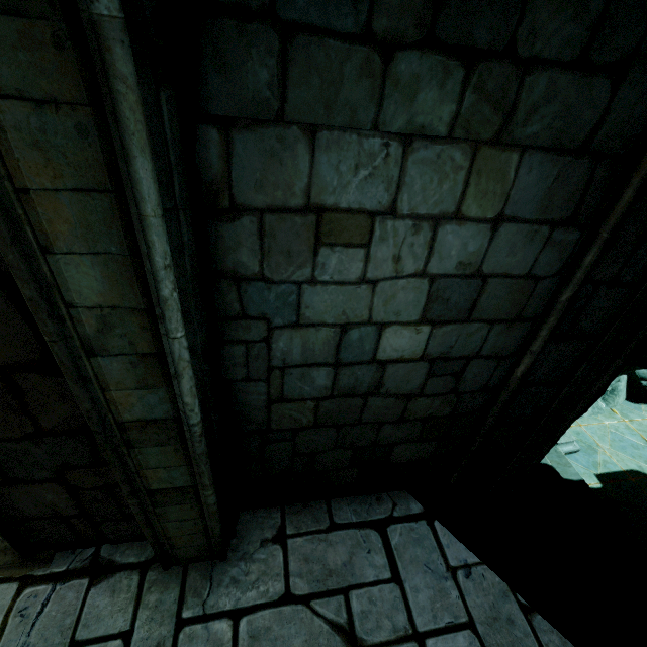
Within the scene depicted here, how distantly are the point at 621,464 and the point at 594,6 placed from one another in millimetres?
8704

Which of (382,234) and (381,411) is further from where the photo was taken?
(381,411)

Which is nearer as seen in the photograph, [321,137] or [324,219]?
[321,137]

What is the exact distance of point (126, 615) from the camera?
7.89 ft

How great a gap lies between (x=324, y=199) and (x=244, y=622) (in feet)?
9.97

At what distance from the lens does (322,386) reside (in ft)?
7.39

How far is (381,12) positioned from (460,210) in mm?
889

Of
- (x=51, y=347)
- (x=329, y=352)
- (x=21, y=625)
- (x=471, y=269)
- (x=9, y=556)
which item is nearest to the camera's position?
(x=51, y=347)

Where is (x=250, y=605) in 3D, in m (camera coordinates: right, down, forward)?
(-0.57, 2.20, 2.52)

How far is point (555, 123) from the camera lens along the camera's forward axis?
1504 mm

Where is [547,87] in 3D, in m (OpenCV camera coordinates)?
(0.97, -1.03, 1.41)

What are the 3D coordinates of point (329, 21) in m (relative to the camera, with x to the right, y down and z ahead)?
(0.02, -1.09, 1.17)

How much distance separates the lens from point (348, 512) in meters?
3.16

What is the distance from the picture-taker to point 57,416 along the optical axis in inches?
71.8

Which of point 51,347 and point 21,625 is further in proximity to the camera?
point 21,625

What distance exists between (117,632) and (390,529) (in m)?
2.26

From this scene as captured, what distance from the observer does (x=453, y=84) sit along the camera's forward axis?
1345 mm

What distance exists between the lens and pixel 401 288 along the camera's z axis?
1.88 metres

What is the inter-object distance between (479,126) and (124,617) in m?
3.88

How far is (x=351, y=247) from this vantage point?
1.67m

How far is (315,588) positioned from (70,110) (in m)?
3.33

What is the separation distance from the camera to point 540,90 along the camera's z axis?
1.41 metres

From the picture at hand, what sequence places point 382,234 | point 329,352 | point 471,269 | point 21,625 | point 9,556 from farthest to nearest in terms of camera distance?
point 9,556
point 21,625
point 329,352
point 471,269
point 382,234
